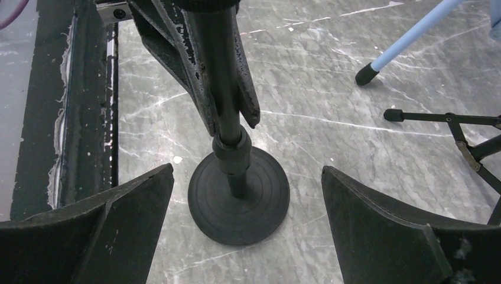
- fingertips → the tripod located at (474, 153): 27 centimetres
